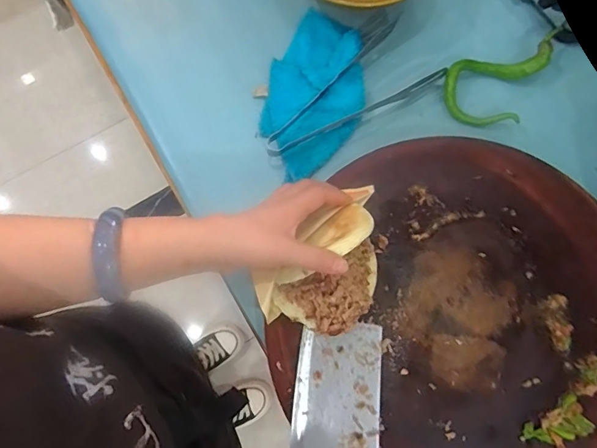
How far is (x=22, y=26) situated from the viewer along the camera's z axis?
150.0 centimetres

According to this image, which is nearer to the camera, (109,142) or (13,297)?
(13,297)

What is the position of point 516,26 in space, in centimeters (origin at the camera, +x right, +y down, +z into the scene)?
(28.6, -26.0, 57.5)

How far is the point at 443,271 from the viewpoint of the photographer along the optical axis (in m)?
0.450

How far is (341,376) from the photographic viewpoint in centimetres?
41.5

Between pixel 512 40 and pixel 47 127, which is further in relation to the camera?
pixel 47 127

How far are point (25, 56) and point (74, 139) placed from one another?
375 mm

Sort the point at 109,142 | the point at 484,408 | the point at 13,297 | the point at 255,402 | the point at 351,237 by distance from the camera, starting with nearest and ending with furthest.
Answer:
the point at 13,297, the point at 351,237, the point at 484,408, the point at 255,402, the point at 109,142

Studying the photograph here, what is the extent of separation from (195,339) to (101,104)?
83.4cm

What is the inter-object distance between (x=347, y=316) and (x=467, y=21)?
422 millimetres

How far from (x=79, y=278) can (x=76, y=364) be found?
0.061 metres

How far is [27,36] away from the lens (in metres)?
1.497

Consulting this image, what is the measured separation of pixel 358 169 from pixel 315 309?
0.157 metres

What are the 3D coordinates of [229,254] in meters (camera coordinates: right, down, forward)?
(-0.054, 0.024, 0.346)

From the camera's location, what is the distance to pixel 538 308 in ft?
1.453

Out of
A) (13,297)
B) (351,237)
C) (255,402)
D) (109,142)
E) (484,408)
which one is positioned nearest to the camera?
(13,297)

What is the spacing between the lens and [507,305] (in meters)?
0.445

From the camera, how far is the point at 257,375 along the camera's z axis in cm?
126.6

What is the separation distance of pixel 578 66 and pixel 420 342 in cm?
41.1

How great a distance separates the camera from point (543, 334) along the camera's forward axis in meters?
0.437

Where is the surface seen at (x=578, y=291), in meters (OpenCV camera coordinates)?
(0.286, 0.068, 0.448)

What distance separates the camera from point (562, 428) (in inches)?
16.20

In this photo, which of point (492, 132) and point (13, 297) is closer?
point (13, 297)
